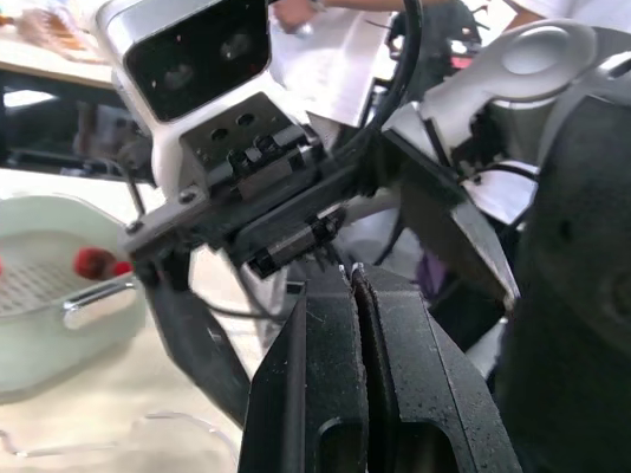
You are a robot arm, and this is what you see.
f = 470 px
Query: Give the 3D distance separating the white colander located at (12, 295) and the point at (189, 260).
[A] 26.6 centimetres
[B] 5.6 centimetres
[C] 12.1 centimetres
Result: A
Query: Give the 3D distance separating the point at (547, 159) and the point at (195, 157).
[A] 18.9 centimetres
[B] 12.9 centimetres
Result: A
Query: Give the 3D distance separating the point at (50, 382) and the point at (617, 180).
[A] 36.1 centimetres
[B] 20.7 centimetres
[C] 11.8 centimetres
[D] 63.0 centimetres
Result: A
